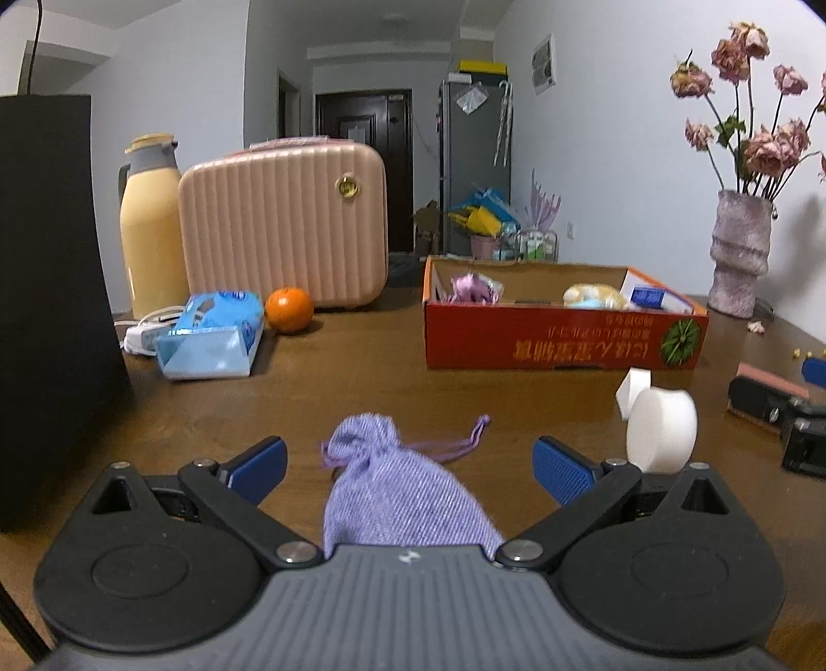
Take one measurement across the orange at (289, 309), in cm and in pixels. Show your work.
Actual size ~ 6.1 cm
Endpoints: (289, 287), (289, 334)
Size in the image = 334 - 287 = 47 px
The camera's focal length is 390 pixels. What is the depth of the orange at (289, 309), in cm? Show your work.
Distance = focal length * actual size / size in the image = 390 * 6.1 / 47 = 50.6 cm
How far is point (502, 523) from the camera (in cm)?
20.7
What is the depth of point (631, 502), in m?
0.08
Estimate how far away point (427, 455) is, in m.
0.27
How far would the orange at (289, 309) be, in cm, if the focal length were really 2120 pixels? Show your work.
Distance = focal length * actual size / size in the image = 2120 * 6.1 / 47 = 275.1 cm
